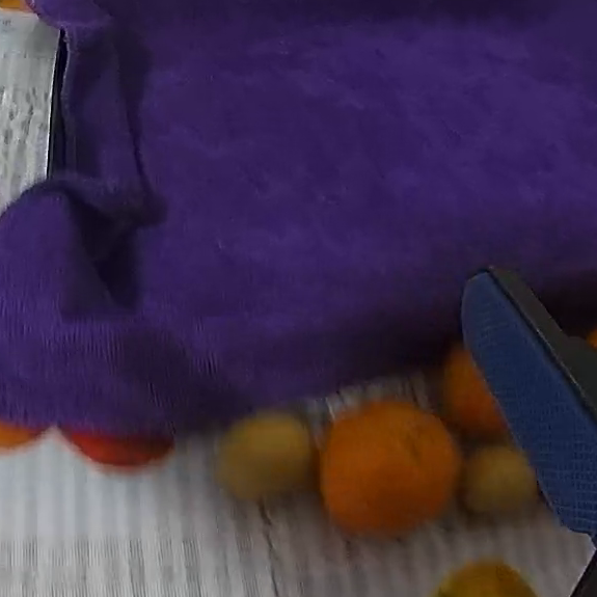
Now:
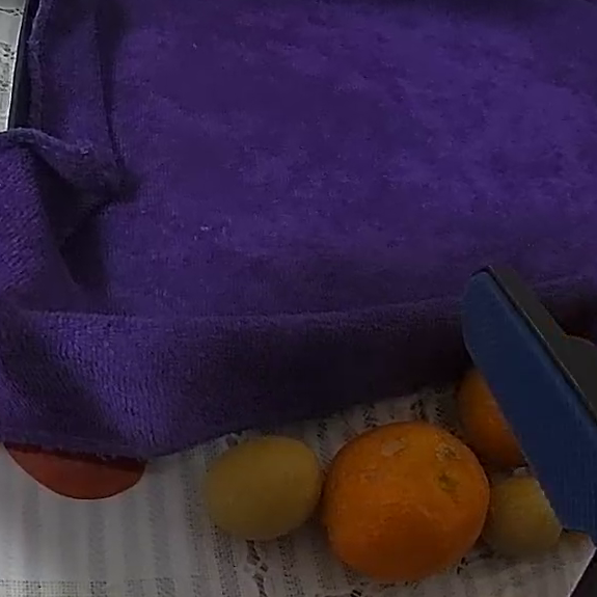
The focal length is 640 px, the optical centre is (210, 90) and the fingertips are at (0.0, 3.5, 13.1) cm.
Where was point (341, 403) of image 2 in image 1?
[340, 383]
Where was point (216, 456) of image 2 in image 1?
[229, 433]
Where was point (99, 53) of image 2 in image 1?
[124, 94]
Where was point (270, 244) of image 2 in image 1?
[279, 252]
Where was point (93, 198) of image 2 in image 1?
[125, 224]
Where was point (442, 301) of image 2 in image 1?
[437, 294]
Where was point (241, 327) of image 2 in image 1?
[253, 325]
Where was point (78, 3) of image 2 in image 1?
[103, 51]
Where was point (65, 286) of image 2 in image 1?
[103, 299]
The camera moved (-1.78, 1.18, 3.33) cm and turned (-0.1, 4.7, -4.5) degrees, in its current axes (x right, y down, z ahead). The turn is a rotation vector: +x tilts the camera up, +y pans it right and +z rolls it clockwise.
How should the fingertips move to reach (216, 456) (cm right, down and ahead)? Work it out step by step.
Same point in image 1: (229, 433)
Lens distortion: significant, but it mostly cancels in the depth
Corrected for the turn = (229, 433) rotated by (0.1, -4.7, 4.5) degrees = (150, 431)
Parallax in x = 150 - 216 = -66 px
Pixels from centre = 150 - 210 = -60 px
Depth = (focal length * move right - pixels from centre * move ahead) / parallax = (640 * (-1.78) - (-60) * 3.33) / (-66) = (-1139.2 - (-199.8)) / (-66) = -939.4 / (-66) = 14.2 cm
Right of the camera ≈ 0.1 cm
Down from the camera ≈ 9.2 cm
From the fingertips = (right, down, depth) - fingertips = (0.1, 9.2, 14.2) - (0.0, 3.5, 13.1) = (0.1, 5.7, 1.1) cm
If I closed now, would that point be between the fingertips? no
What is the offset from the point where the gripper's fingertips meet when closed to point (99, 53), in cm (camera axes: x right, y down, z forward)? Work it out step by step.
Same point in image 1: (124, 94)
Lens distortion: small
Corrected for the turn = (124, 94) rotated by (0.1, -4.7, 4.5) degrees = (70, 84)
Parallax in y = 84 - 53 = 31 px
Pixels from centre = 84 - 90 = -6 px
Depth = (focal length * move down - pixels from centre * move ahead) / parallax = (640 * 1.18 - (-6) * 3.33) / 31 = (755.2 - (-19.98)) / 31 = 775.18 / 31 = 25.0 cm
Right of the camera = (x - centre x) * depth / focal length = (99 - 210) * 25.0 / 640 = -4.3 cm
Down from the camera = (y - centre y) * depth / focal length = (53 - 90) * 25.0 / 640 = -1.4 cm
From the fingertips = (right, down, depth) - fingertips = (-4.3, -1.4, 25.0) - (0.0, 3.5, 13.1) = (-4.3, -4.9, 11.9) cm
If I closed now, would that point be between the fingertips? no
